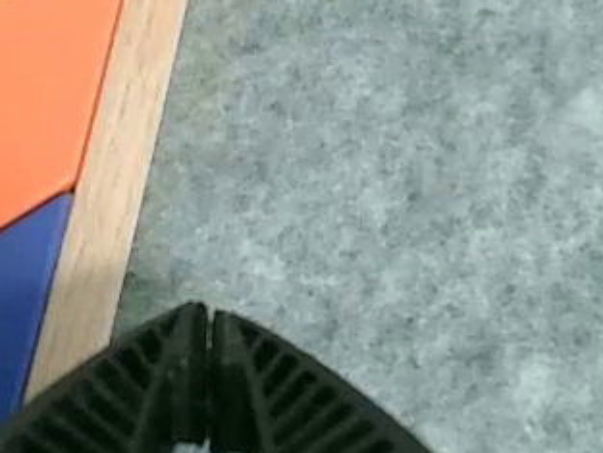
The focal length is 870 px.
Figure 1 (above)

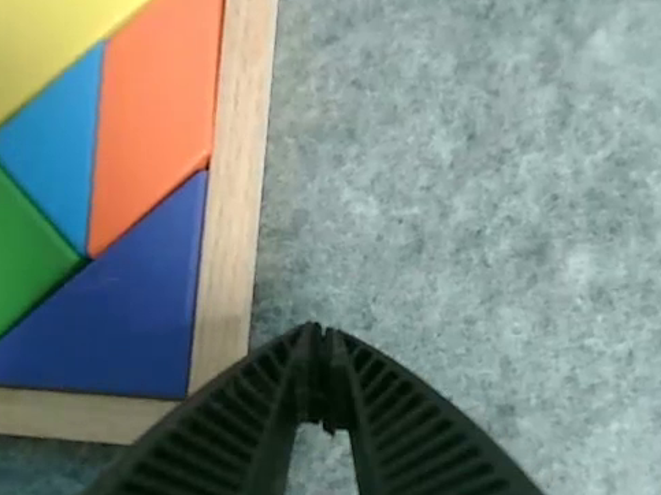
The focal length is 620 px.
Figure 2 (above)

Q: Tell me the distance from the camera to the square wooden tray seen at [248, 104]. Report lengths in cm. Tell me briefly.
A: About 14 cm.
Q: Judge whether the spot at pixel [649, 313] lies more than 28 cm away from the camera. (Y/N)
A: N
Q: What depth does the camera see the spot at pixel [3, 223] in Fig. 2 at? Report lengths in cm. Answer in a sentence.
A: The camera is 14 cm from the spot at pixel [3, 223] in Fig. 2.
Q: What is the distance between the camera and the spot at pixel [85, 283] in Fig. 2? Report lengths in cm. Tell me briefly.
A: Looks like 13 cm.
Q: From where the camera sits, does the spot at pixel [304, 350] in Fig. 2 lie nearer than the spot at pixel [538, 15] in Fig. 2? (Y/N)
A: Y
